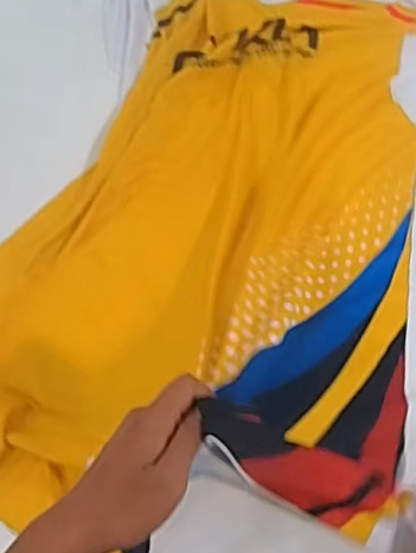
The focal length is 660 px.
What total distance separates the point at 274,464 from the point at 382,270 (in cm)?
26.5

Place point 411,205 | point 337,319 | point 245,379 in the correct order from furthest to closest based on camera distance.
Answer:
point 411,205 → point 337,319 → point 245,379

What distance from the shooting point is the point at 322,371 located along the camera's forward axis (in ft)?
1.986

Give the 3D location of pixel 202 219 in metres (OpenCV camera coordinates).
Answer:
(-0.006, -0.062, 0.713)

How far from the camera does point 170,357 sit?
0.681 metres

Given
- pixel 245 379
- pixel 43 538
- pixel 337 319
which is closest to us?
pixel 43 538

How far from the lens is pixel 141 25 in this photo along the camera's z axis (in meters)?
0.821

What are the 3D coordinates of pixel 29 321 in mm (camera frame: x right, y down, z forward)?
(-180, 45, 676)

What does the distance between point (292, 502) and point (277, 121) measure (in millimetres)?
423

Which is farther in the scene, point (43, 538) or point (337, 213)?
point (337, 213)

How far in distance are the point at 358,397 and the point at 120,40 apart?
1.686 feet

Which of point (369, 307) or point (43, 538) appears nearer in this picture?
point (43, 538)

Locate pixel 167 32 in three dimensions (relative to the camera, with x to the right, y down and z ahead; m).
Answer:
(-0.049, -0.302, 0.807)

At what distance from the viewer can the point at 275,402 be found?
540 mm

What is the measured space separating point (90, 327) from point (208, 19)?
40.7cm

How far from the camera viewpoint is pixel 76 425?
0.657m

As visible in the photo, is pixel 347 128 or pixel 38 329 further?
pixel 347 128

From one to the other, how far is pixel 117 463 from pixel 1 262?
1.102ft

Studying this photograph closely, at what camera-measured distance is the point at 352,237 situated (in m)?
0.702

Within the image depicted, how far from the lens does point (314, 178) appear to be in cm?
72.7

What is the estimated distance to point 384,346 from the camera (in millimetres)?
647

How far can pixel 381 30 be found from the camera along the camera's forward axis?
0.797m

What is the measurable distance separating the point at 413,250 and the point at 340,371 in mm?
168
